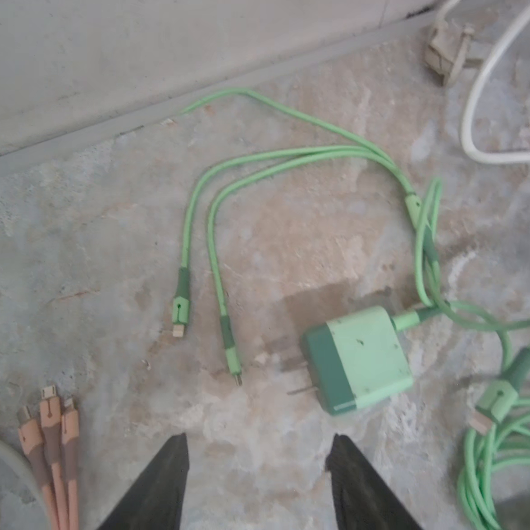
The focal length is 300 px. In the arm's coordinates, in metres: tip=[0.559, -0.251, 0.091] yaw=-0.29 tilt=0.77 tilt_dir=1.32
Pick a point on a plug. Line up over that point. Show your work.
Plug: pixel (351, 348)
Where the gripper would land: (261, 419)
Gap right in the picture ≈ 0.044 m
Gap up in the picture ≈ 0.033 m
Picture right, in the arm's axes = (cos(yaw), sin(yaw)) = (cos(-0.29), sin(-0.29)) = (0.958, -0.286)
Picture up, in the arm's axes = (-sin(yaw), cos(yaw)) = (0.286, 0.958)
Move = gap right * picture right + gap up * picture up = 0.044 * (0.958, -0.286) + 0.033 * (0.286, 0.958) = (0.052, 0.019) m
Goal = tip + move = (0.559, -0.251) + (0.052, 0.019) = (0.611, -0.232) m
Distance to move = sqrt(0.052^2 + 0.019^2) = 0.055 m
Lined up already (within 0.02 m)? 0.055 >= 0.02, so no
